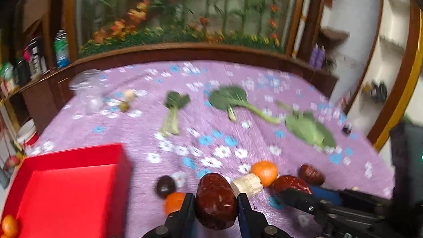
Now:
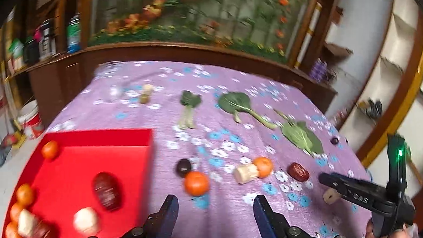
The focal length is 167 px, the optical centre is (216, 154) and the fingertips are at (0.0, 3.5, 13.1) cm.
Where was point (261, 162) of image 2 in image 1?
[261, 168]
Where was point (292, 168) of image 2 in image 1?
[303, 171]
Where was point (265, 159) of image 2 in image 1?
[267, 163]
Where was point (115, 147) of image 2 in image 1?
[85, 168]
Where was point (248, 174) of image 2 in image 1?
[247, 187]
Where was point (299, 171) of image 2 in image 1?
[312, 175]
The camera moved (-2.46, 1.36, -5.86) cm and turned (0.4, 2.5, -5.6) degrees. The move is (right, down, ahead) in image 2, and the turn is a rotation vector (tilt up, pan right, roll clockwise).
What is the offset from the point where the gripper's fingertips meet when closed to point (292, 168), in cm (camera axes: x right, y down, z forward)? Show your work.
Same point in image 1: (303, 171)
Lens distortion: too large to triangulate
Estimated depth ~ 28.5 cm
Right of the camera ~ 14.1 cm
Down from the camera ~ 2.6 cm
From the fingertips = (right, down, depth) - fingertips = (14.1, 2.6, 28.5) - (0.0, 3.5, 13.1) = (14.1, -0.9, 15.4) cm
If I closed now, would that point be between the fingertips? no
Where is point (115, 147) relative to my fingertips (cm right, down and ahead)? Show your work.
Same point in image 1: (85, 168)
Lens distortion: too large to triangulate
Estimated depth ~ 23.4 cm
Right of the camera ~ -16.2 cm
Down from the camera ~ -1.1 cm
From the fingertips = (right, down, depth) - fingertips = (-16.2, -1.1, 23.4) - (0.0, 3.5, 13.1) = (-16.2, -4.6, 10.3) cm
If I closed now, would that point be between the fingertips? no
